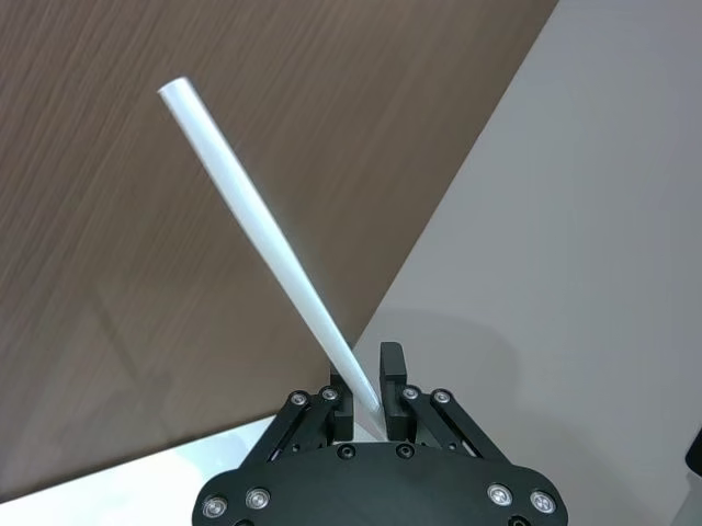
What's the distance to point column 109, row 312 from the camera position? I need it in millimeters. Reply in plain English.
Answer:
In camera coordinates, point column 109, row 312 has a depth of 302 millimeters.
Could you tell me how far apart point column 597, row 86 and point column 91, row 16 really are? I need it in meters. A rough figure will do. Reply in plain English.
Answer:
The straight-line distance between point column 597, row 86 and point column 91, row 16 is 0.68 meters.
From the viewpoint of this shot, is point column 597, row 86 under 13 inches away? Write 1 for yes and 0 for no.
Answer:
0
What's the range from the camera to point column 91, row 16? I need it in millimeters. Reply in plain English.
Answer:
Relative to the camera, point column 91, row 16 sits at a depth of 203 millimeters.
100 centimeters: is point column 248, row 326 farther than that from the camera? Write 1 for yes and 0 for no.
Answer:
0
